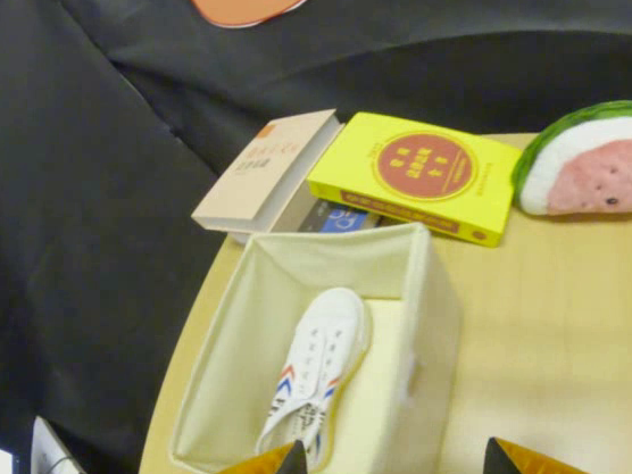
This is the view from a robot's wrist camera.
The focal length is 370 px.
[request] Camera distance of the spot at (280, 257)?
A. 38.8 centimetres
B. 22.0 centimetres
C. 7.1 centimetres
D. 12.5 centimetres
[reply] A
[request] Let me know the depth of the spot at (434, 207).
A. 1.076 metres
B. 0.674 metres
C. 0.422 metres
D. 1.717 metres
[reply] C
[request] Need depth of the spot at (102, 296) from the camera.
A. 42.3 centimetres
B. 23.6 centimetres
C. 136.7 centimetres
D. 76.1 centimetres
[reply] D
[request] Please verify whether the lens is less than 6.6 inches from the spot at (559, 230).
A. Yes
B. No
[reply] B
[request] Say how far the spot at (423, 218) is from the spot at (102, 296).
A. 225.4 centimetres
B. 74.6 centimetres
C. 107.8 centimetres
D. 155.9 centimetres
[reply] B
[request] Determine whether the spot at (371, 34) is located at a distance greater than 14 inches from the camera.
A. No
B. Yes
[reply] B
